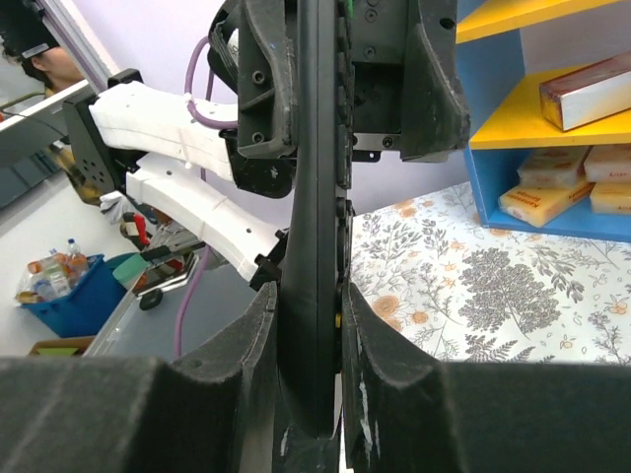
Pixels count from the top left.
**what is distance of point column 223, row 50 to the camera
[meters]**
0.279 m

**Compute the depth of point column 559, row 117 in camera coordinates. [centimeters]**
41.3 cm

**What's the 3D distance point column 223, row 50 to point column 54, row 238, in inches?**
100.4 in

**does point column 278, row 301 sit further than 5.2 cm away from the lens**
yes

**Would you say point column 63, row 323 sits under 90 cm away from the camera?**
no

